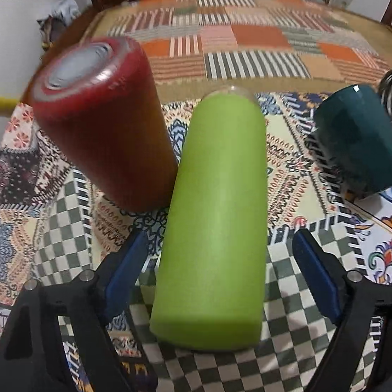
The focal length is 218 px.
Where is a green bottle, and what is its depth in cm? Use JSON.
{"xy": [216, 215], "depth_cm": 10.5}
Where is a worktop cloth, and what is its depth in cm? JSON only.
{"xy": [291, 166], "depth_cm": 19.2}
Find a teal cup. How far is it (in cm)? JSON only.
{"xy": [358, 137], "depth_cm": 14.6}
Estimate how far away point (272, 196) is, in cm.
17.8
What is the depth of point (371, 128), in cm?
13.9
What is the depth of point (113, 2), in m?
1.635
